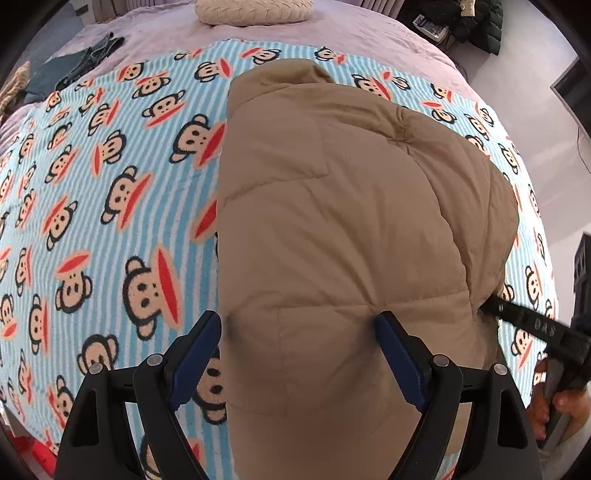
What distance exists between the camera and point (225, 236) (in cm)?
13.7

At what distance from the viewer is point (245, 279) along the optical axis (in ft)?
0.397

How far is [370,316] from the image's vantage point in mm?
117

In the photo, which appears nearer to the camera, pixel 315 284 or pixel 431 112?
pixel 315 284

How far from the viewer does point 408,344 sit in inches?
3.21

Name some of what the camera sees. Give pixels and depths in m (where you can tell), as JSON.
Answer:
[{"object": "bed", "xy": [155, 29]}, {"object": "monkey-print blanket", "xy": [110, 206], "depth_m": 0.208}]

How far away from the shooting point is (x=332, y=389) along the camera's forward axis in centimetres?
10.6

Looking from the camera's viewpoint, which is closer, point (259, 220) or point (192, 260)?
point (259, 220)

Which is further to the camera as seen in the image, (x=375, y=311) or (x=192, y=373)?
(x=375, y=311)

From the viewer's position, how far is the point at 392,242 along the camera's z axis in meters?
0.123

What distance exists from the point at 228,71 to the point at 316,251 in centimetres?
38.0

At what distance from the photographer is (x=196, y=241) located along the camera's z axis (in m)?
0.208

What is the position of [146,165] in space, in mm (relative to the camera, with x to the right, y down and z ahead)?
(-194, -112, 230)

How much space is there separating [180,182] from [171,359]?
0.217 meters

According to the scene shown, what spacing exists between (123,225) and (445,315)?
0.318m

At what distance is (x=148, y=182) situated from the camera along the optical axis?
222 millimetres

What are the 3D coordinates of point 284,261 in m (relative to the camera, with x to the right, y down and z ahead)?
(-0.007, 0.005, 0.118)

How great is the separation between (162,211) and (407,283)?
239mm
